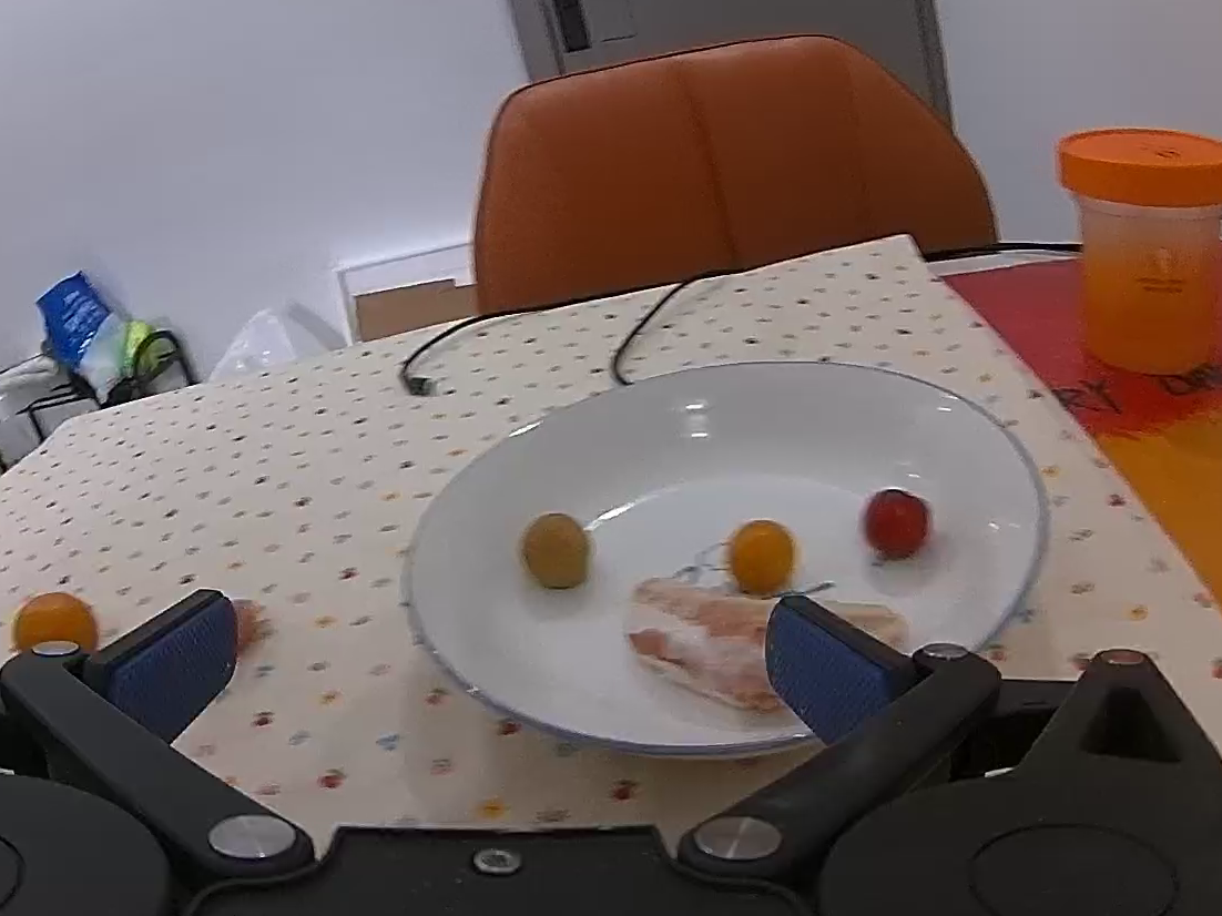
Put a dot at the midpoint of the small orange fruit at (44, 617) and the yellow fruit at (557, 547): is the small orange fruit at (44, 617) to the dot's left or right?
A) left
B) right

A

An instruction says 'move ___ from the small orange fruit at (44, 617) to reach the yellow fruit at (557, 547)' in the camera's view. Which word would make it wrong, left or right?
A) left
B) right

A

